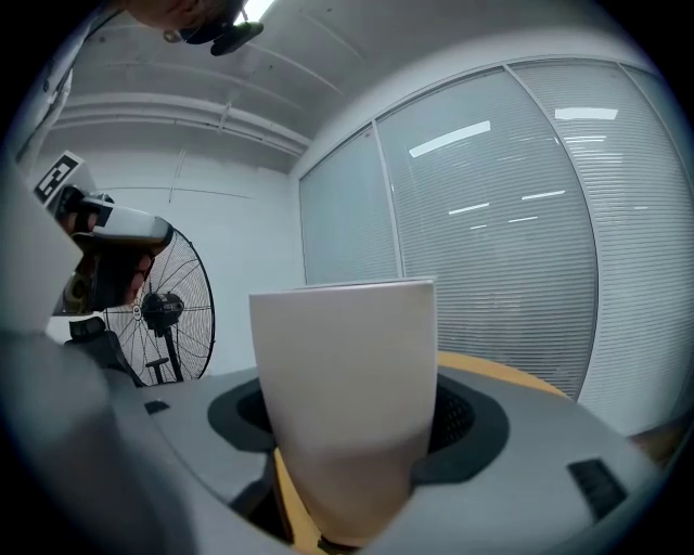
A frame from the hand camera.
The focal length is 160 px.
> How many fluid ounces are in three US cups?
Three US cups contain 24 US fluid ounces.
> Depth of the surface at column 248, row 285 from the viewer, in feet? Number only.
5.1
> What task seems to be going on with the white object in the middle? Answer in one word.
Gripping
> Is it the case that the point at column 348, row 400 is closer to the camera than the surface at column 257, row 193? Write 1 for yes and 0 for no.
1
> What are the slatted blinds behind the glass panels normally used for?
They are used to block light and give privacy.
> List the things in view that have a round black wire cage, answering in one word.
Fan
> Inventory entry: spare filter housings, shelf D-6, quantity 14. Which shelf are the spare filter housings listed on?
The spare filter housings are listed on shelf D-6.
